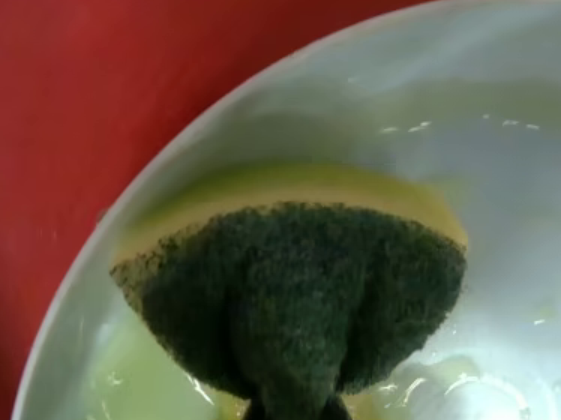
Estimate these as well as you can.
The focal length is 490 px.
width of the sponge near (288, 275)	2.2in
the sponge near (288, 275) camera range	3.0in
